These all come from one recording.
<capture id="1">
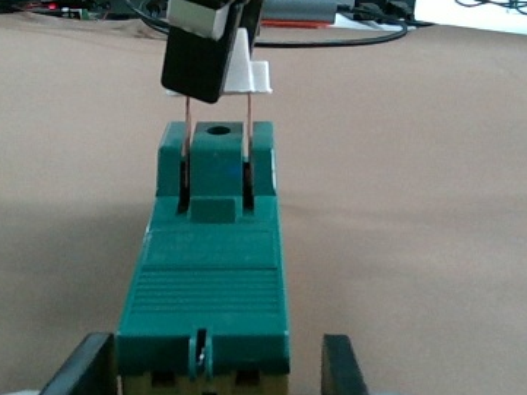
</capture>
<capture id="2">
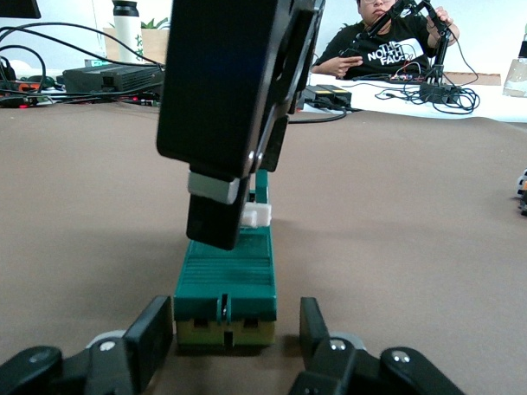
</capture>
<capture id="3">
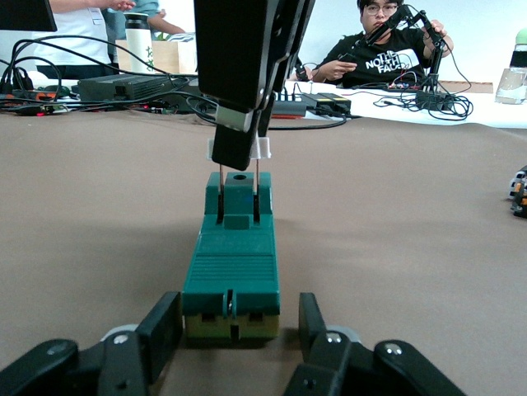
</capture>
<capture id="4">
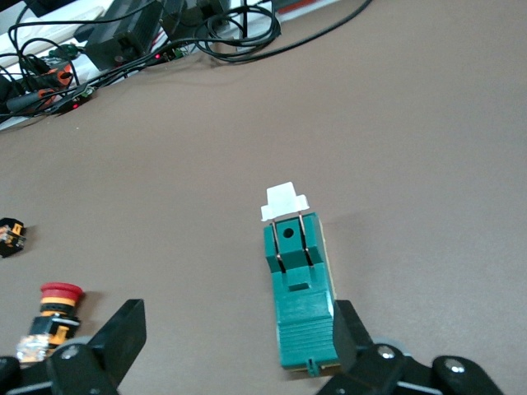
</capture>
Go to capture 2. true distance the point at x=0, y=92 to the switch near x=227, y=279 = 71.5 centimetres
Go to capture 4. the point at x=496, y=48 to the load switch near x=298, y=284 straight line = 34.3 centimetres
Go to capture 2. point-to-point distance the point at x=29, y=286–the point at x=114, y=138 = 29.6 centimetres
